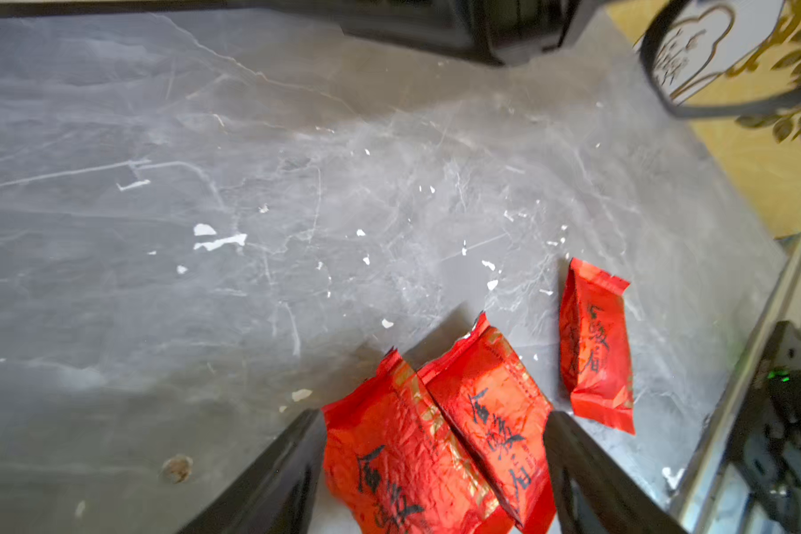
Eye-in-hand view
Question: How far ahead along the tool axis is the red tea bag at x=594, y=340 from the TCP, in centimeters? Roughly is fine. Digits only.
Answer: 10

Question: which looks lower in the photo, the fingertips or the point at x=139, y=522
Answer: the point at x=139, y=522

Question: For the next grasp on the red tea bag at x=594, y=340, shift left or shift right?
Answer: right

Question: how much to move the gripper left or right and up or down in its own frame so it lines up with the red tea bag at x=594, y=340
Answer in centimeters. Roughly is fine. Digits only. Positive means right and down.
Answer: [11, 5]

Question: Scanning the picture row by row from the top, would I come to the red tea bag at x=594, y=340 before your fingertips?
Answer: yes

